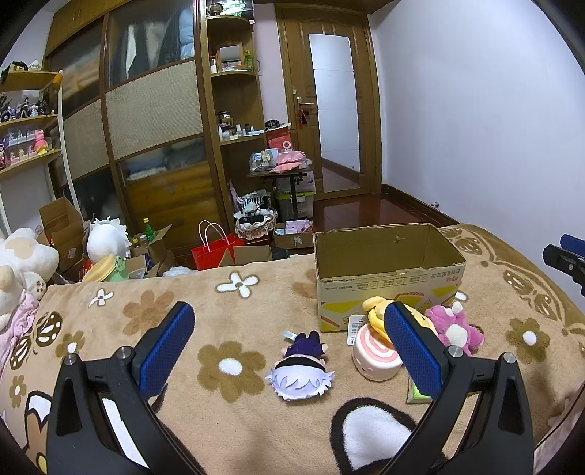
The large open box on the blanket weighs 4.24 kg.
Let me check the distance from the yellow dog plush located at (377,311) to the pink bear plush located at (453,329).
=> 12.9 centimeters
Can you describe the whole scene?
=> Several soft toys and an open box rest on a beige blanket with a brown and white flower pattern. Behind it are a tall wardrobe with sliding doors, a wooden door with a pale panel, and some bags and boxes on the floor. Gripper fingers with blue pads reach in from the bottom of the view.
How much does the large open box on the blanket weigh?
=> The large open box weighs 4.24 kg.
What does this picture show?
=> It shows a room where plush toys and a large open box sit on a flower-patterned blanket, with black and blue gripper fingers in the foreground.
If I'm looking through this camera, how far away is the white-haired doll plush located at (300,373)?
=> 23.7 centimeters
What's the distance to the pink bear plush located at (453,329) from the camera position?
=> 23.9 centimeters
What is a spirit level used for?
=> A spirit level is used to check whether a surface is perfectly horizontal or vertical.
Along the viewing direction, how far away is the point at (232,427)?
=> 20.6 centimeters
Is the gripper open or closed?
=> It is open.
